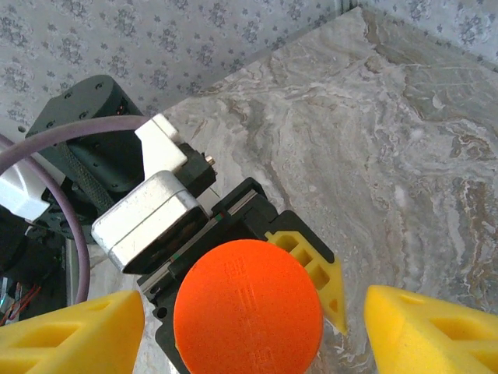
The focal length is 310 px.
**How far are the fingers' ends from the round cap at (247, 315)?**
It's 5 mm.

